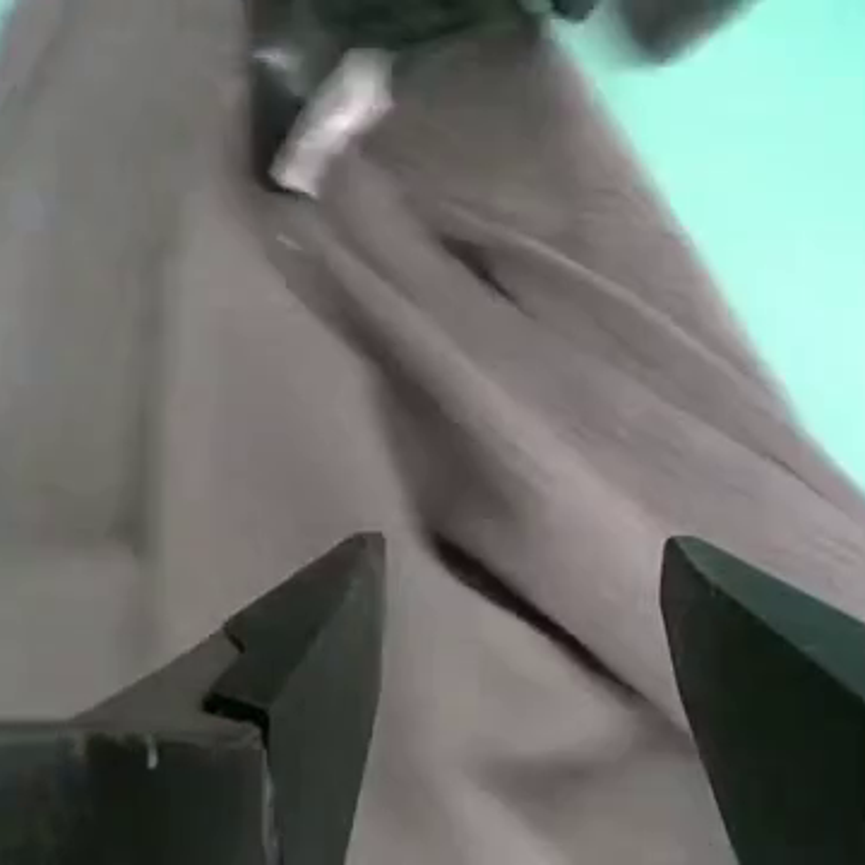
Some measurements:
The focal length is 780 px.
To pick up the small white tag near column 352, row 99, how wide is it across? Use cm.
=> 1.9 centimeters wide.
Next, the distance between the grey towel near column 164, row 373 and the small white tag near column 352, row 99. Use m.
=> Around 0.109 meters, point to point.
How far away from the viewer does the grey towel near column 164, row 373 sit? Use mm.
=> Its depth is about 233 millimeters.
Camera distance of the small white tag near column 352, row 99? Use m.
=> The camera is 0.255 meters from the small white tag near column 352, row 99.
